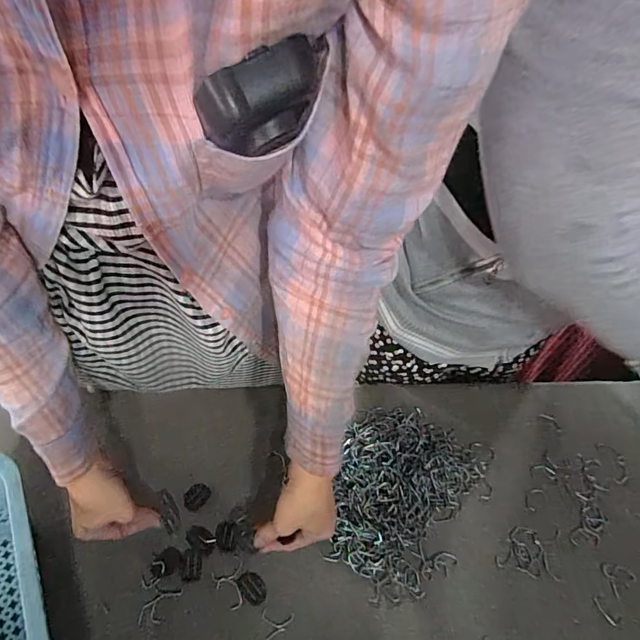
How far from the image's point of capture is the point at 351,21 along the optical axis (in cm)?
20.5

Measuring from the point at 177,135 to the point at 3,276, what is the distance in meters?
0.192

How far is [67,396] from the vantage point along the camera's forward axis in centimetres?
35.1

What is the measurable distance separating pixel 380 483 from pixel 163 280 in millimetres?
355

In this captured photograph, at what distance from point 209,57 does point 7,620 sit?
0.525 m

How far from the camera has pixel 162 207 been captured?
0.235m

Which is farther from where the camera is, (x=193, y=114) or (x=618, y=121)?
(x=618, y=121)

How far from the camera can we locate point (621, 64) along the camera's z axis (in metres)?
0.281

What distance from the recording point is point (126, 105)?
0.638 ft

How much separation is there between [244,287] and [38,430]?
0.687ft

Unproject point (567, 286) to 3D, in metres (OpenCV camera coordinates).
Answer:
(0.188, -0.020, 0.377)

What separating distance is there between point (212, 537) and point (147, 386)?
0.194 m

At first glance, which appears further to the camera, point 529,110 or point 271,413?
point 271,413

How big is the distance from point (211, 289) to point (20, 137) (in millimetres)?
158

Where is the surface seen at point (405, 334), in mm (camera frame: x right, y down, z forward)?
(104, 25, 588)

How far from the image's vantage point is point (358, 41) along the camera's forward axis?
0.208m

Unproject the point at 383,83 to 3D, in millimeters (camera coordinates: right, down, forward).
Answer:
(24, -98, 212)

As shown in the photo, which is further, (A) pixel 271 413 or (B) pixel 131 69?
(A) pixel 271 413

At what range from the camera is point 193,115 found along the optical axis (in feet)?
0.634

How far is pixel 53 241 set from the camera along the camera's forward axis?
29.4 centimetres

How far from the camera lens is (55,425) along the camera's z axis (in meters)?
0.338

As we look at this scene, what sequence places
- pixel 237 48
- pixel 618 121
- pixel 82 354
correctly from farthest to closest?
pixel 82 354, pixel 618 121, pixel 237 48

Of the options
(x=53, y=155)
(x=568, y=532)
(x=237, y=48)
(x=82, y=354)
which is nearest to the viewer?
(x=237, y=48)
